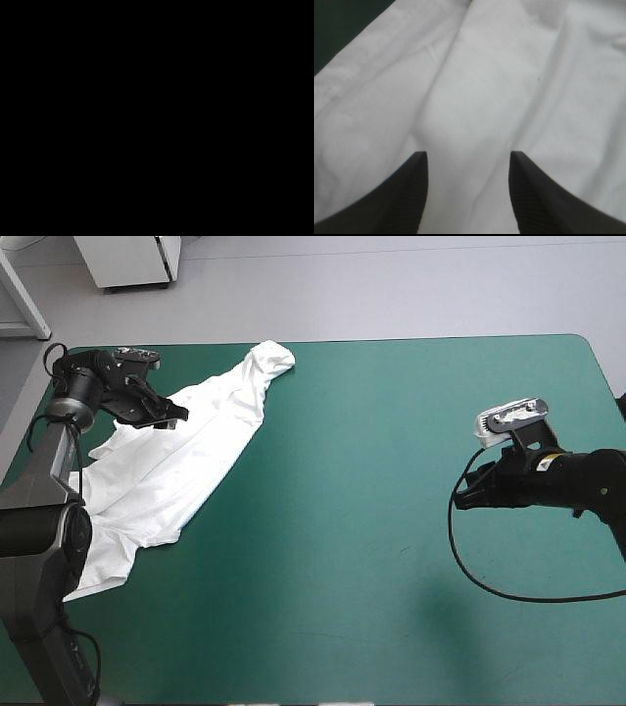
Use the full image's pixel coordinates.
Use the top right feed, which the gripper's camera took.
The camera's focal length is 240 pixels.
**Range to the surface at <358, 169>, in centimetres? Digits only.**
16.9

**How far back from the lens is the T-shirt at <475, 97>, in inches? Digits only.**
6.6

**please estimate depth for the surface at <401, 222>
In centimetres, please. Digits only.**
7.8

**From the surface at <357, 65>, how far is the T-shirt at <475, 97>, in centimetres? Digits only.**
9.9

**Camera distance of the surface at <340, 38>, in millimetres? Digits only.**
195

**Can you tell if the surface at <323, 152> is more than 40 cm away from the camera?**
no

